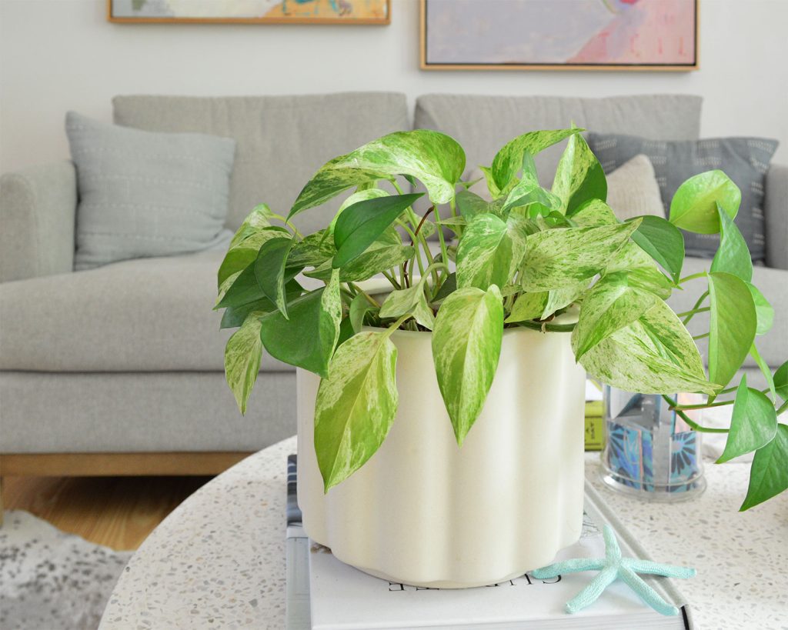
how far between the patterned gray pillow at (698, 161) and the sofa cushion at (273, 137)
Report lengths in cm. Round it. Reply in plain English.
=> Straight-line distance, the patterned gray pillow at (698, 161) to the sofa cushion at (273, 137): 98 cm.
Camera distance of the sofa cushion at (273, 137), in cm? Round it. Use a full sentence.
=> From where the picture was taken, the sofa cushion at (273, 137) is about 286 cm away.
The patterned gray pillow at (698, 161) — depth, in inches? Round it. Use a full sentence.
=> The camera sees the patterned gray pillow at (698, 161) at a depth of 106 in.
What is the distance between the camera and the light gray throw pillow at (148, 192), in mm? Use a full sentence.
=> The z-distance from the camera to the light gray throw pillow at (148, 192) is 2613 mm.
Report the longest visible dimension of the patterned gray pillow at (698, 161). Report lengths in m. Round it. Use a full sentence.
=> In the real world, the longest dimension of the patterned gray pillow at (698, 161) is about 0.41 m.
